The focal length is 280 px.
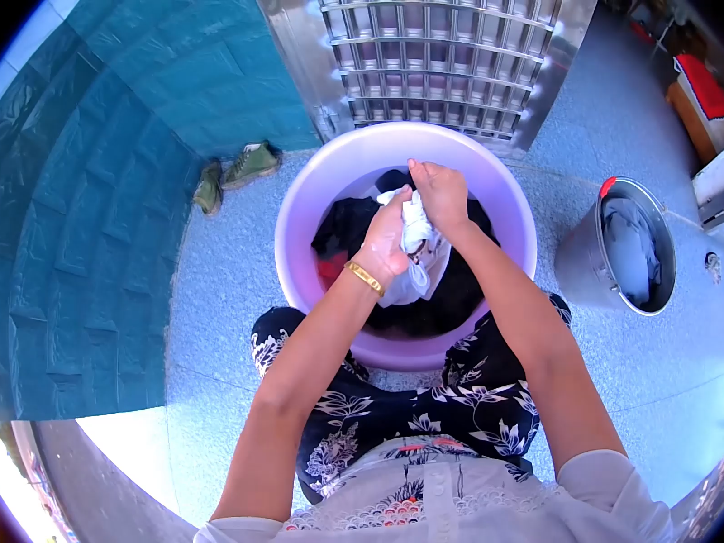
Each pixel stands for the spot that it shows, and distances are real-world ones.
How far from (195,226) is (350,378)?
817mm

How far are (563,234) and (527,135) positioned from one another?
31.6cm

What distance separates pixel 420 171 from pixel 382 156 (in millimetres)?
350

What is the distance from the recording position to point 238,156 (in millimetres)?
823

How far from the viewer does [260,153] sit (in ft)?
2.64

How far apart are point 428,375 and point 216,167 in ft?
3.18

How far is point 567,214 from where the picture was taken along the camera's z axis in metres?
0.69

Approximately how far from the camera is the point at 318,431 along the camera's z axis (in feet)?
1.10

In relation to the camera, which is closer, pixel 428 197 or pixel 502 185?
pixel 428 197

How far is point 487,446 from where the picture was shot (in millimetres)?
316

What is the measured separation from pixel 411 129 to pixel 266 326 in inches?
21.92

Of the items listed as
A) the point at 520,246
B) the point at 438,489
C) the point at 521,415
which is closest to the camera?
the point at 438,489

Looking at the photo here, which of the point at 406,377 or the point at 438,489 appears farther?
the point at 406,377

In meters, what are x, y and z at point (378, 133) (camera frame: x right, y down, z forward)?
(0.040, -0.333, 0.612)

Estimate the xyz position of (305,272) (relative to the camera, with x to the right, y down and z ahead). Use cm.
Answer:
(-12.8, 0.1, 62.0)

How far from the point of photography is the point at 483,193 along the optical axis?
2.072 ft

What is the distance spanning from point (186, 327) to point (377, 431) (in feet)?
2.40

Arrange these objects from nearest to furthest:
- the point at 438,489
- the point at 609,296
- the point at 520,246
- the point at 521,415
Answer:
the point at 438,489 < the point at 521,415 < the point at 520,246 < the point at 609,296

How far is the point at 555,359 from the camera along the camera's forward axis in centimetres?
23.8

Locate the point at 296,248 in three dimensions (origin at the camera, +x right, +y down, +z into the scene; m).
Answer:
(-0.147, -0.051, 0.608)

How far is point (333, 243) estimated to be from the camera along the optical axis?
0.70 metres

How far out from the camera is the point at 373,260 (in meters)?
0.32
